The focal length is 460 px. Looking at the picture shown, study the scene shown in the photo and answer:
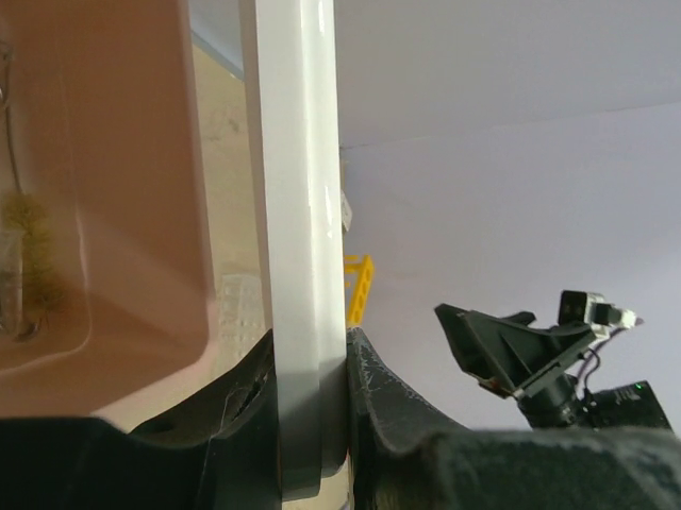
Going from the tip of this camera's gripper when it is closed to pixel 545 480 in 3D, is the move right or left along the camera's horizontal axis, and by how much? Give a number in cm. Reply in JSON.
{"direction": "right", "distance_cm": 2.1}

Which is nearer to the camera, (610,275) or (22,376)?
(22,376)

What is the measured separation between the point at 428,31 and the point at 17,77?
1.457 feet

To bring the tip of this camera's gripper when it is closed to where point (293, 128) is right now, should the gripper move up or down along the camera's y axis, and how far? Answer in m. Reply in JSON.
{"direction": "up", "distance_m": 0.054}

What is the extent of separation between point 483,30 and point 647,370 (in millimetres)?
612

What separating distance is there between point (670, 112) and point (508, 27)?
16.81 inches

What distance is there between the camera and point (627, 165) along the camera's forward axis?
80.2 centimetres

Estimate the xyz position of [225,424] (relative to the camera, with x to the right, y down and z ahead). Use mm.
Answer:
(-19, 28, 74)

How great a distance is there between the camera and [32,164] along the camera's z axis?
344mm

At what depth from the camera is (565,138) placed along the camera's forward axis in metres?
0.845

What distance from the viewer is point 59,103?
335 millimetres

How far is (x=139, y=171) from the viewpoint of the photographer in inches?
12.52

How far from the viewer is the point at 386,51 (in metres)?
0.617

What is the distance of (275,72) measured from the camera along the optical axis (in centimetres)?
9.8

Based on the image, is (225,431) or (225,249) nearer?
(225,431)

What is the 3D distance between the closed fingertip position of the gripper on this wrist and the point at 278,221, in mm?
57

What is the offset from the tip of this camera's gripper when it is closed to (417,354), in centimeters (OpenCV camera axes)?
(16.0, 17.2, 76.1)

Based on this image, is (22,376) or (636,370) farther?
(636,370)

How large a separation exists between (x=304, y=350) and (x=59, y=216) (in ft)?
1.043

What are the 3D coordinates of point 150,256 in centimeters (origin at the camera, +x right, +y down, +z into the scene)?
(-13.4, 0.1, 32.1)

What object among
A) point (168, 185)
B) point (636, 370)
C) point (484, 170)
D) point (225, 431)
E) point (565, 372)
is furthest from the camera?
point (484, 170)

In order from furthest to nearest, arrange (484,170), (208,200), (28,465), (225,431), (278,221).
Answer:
(484,170) → (208,200) → (278,221) → (225,431) → (28,465)

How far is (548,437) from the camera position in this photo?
0.105 ft

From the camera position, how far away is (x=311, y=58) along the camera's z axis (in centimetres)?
9.9

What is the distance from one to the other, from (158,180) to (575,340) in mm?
384

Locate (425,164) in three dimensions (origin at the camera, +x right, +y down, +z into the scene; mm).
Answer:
(174, -187, 941)
